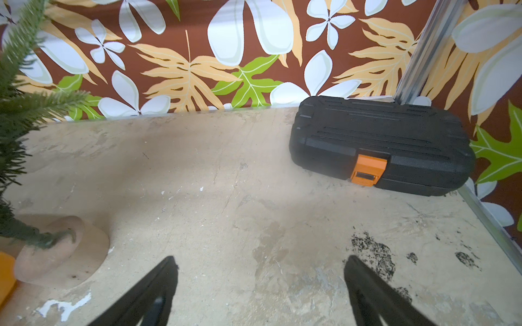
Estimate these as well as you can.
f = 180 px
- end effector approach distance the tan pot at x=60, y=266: 8 centimeters.
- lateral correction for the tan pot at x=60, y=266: Left.
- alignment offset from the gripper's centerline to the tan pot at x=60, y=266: 24 centimeters left and 11 centimeters down.
